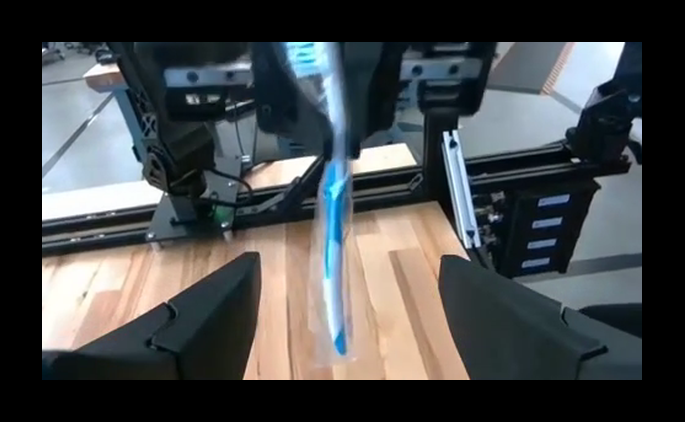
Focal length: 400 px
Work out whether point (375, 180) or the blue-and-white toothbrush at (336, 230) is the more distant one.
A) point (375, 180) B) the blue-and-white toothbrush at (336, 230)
A
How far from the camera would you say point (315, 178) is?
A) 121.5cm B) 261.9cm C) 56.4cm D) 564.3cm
C
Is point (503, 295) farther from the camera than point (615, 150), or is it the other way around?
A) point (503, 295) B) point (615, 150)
B
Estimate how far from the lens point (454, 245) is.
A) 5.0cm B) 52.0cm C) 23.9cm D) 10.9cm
B
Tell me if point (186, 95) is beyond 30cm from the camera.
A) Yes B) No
B
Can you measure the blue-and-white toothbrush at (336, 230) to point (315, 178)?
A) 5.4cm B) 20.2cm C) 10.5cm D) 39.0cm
D
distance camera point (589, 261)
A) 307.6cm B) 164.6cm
B
